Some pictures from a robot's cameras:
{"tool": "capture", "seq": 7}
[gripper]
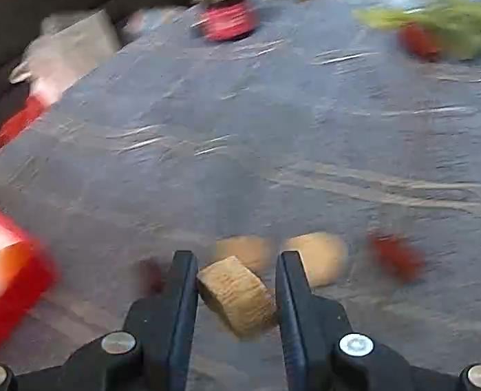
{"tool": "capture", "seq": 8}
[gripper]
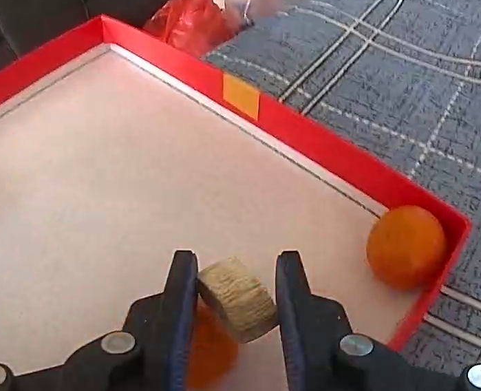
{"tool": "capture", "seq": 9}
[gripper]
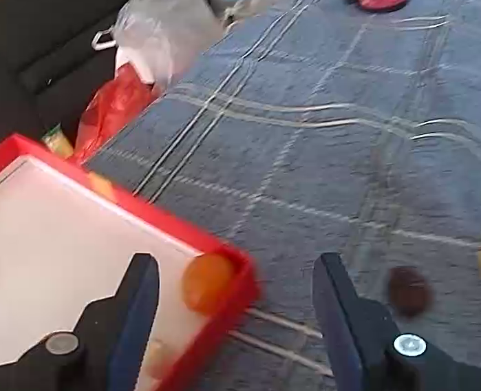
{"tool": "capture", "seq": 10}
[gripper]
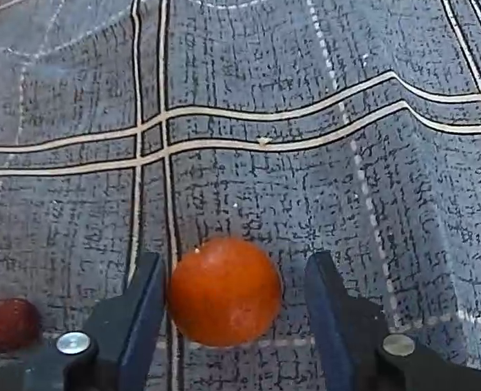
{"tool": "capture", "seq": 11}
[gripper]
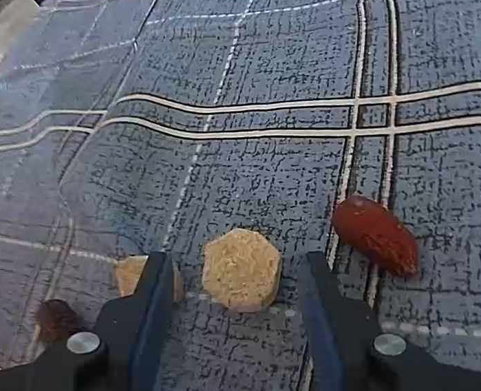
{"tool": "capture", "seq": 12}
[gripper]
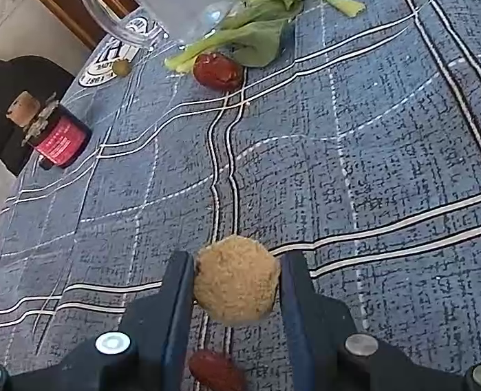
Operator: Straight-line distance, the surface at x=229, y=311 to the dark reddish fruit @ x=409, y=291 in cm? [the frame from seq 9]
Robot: about 8.5 cm
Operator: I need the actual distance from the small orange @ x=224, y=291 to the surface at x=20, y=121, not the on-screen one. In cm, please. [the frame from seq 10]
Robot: about 14.7 cm
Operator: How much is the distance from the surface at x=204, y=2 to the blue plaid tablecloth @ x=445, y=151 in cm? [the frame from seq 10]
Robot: about 13.6 cm
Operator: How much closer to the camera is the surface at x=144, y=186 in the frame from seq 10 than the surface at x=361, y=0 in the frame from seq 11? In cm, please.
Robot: 2.8 cm
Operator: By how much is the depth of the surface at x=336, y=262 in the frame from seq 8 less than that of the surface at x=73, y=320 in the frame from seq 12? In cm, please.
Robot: 10.9 cm
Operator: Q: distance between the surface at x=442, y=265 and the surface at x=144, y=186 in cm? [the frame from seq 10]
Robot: about 11.0 cm
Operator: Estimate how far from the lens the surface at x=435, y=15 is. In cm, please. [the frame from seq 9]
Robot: about 35.5 cm
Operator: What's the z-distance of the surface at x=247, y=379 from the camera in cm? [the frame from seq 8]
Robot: about 14.2 cm
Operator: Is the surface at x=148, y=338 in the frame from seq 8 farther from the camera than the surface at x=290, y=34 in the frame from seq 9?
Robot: no
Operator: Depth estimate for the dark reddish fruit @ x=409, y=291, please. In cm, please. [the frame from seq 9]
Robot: about 18.4 cm
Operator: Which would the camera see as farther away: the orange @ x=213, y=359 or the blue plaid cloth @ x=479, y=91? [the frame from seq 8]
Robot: the blue plaid cloth
